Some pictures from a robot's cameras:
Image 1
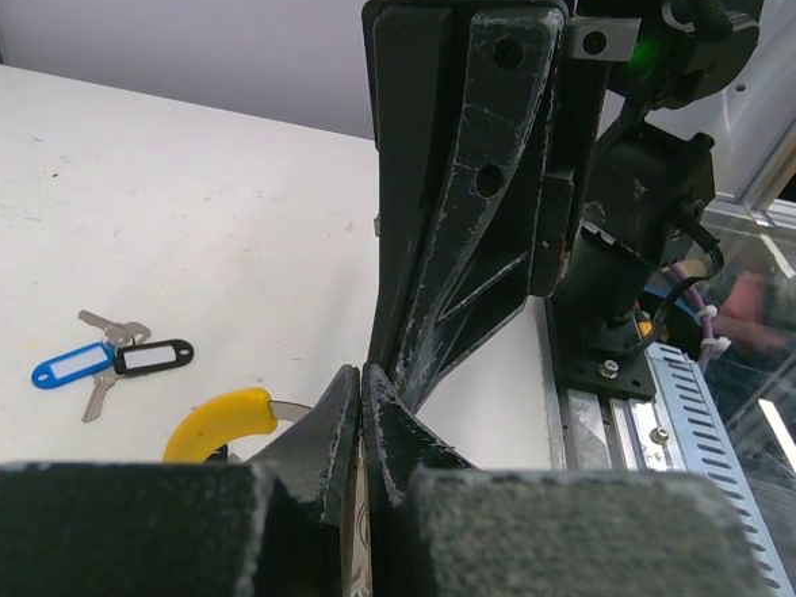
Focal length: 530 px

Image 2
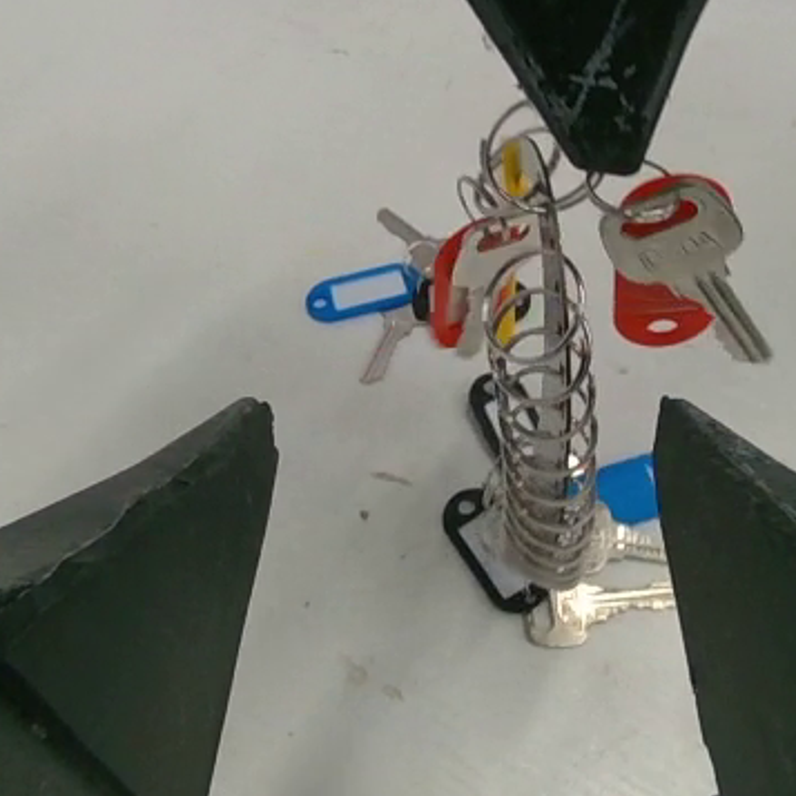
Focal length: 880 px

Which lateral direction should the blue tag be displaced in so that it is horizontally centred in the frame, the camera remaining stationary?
left
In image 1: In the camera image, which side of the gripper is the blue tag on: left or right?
left
